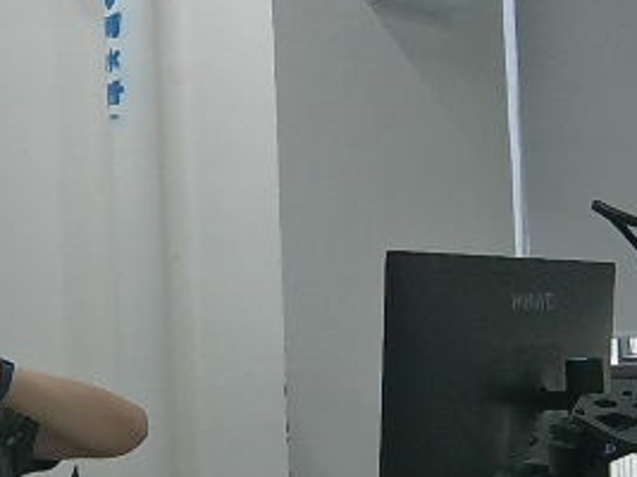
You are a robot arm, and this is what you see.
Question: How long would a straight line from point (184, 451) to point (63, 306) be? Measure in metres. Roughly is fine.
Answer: 0.5

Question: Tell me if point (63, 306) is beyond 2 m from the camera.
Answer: yep

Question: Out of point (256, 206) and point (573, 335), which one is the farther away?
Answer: point (256, 206)

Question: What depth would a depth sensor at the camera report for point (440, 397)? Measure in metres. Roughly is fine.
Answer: 1.1

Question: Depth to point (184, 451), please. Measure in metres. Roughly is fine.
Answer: 2.7

